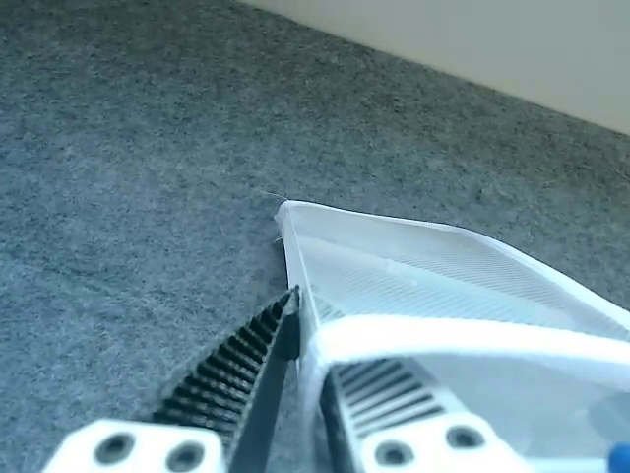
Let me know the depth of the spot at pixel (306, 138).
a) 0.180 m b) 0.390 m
b) 0.390 m
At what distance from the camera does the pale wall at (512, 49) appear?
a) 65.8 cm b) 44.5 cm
b) 44.5 cm
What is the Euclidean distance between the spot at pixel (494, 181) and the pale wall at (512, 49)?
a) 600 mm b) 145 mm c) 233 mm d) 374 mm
b) 145 mm
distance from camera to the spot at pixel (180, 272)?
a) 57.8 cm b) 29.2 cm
b) 29.2 cm
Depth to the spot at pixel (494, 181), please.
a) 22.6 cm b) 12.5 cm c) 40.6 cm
c) 40.6 cm
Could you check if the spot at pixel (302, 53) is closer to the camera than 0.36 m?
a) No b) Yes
a) No
